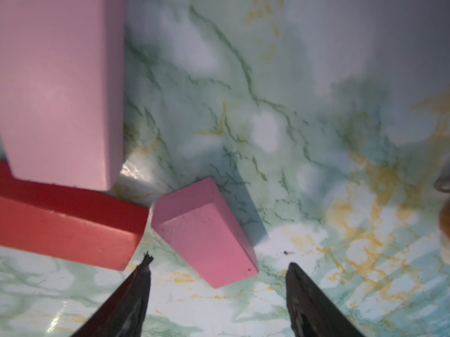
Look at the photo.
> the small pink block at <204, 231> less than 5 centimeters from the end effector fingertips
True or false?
True
